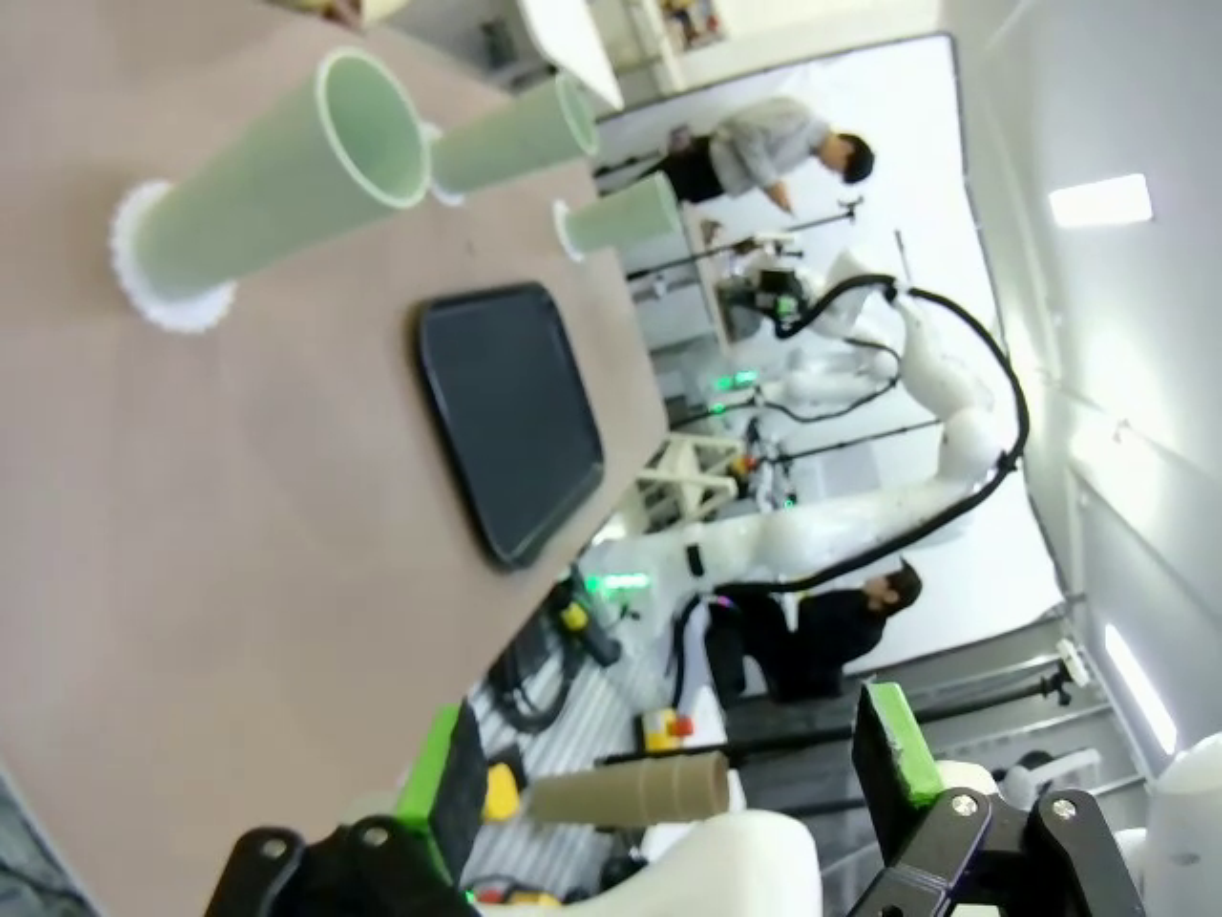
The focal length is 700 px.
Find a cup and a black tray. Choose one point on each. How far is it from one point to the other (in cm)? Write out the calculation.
Cup: at (537, 132), depth ≈ 59.8 cm
Black tray: at (499, 367), depth ≈ 70.5 cm
Difference in the image plane ≈ 21.6 cm
Depth difference = 70.5 - 59.8 = 10.7 cm
Distance = sqrt(difference in the image plane^2 + depth difference^2) = sqrt(21.6^2 + 10.7^2) = 24.1 cm
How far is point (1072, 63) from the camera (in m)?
2.497
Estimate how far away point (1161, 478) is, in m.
2.855
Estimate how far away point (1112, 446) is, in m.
3.355
